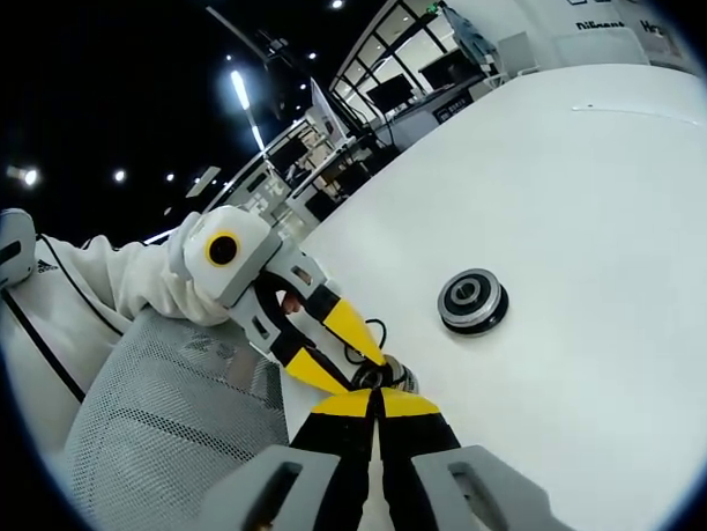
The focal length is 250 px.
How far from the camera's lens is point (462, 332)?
129 millimetres

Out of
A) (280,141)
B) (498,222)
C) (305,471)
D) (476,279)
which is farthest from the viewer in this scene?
(280,141)

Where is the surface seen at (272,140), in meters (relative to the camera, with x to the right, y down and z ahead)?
(-1.854, -2.796, 4.778)

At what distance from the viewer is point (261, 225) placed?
0.181m

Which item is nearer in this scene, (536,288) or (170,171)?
(536,288)

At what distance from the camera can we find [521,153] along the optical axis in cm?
22.9

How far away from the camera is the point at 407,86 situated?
213.3 cm

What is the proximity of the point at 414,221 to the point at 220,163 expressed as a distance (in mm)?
5314

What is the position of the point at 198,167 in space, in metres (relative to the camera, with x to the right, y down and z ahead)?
(-2.971, -1.874, 3.702)

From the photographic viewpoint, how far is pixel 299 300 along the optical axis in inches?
6.97

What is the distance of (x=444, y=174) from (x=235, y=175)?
18.713 ft

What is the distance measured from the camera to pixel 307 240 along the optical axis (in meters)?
0.592

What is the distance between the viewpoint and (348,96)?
422.2 cm

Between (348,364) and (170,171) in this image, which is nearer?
(348,364)

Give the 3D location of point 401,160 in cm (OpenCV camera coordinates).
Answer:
(11.9, -27.0, 57.8)

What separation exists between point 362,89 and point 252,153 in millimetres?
2765

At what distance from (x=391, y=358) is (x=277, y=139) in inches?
217.11

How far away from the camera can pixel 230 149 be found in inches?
162.98

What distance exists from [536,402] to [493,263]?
10.6 centimetres

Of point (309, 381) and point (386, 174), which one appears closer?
point (309, 381)

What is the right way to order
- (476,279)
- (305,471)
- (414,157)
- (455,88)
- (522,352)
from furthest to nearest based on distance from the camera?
(455,88) → (414,157) → (476,279) → (522,352) → (305,471)

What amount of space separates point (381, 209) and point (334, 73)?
5.236m

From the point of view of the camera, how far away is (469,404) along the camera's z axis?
102mm
